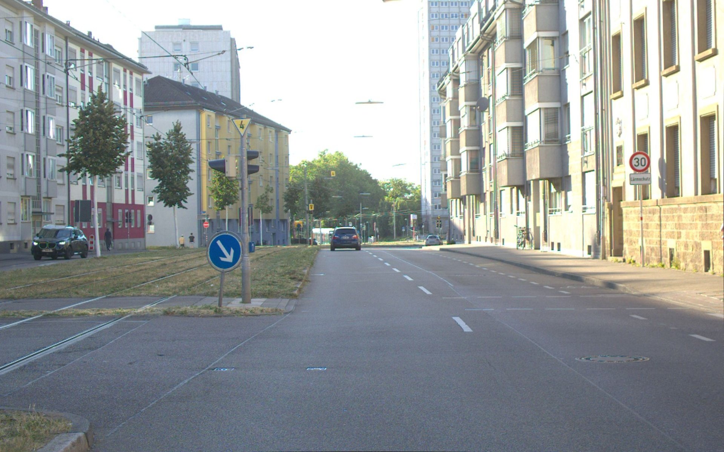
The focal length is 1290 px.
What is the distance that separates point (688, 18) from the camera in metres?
33.4

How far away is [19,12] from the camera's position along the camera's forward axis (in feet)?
257

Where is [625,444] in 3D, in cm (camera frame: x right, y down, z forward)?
(181, 151, 883)

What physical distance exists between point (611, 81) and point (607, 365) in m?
30.6

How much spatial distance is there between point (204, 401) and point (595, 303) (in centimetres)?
1497

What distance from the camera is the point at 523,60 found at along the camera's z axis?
5995cm

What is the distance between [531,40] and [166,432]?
52.6 metres

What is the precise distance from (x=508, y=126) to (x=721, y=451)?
206 feet

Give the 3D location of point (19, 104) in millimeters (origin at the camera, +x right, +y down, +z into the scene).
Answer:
(-20609, -7056, 78242)

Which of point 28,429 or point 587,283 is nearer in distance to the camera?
point 28,429

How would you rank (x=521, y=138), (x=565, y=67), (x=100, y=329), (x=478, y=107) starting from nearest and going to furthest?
1. (x=100, y=329)
2. (x=565, y=67)
3. (x=521, y=138)
4. (x=478, y=107)

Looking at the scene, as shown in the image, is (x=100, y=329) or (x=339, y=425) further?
(x=100, y=329)

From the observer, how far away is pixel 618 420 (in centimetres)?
975

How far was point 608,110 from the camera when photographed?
4306 centimetres

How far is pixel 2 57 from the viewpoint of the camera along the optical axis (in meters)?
75.2

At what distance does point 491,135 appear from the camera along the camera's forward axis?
7832 cm

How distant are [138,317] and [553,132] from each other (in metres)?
32.8

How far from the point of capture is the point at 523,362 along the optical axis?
44.8 ft

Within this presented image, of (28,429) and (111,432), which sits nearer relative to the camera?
(28,429)

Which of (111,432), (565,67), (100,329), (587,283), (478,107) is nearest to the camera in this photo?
(111,432)

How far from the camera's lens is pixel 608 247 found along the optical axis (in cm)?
4329

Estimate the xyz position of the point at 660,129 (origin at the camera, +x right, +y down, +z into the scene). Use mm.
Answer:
(8475, -2567, 36352)

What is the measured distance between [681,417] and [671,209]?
1027 inches
